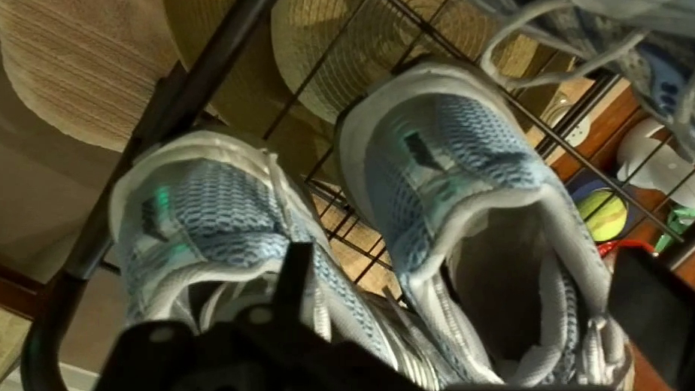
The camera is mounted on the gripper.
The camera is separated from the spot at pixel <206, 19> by 14.4 inches.
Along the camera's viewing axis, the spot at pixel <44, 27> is 20.0 inches out.
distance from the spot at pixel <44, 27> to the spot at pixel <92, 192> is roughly 37.7 inches
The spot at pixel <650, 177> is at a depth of 24.4 inches.
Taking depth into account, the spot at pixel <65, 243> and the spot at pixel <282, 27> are 52.5 inches apart.
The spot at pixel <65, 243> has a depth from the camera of 56.5 inches.
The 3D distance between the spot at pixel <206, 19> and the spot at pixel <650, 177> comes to 20.2 inches.
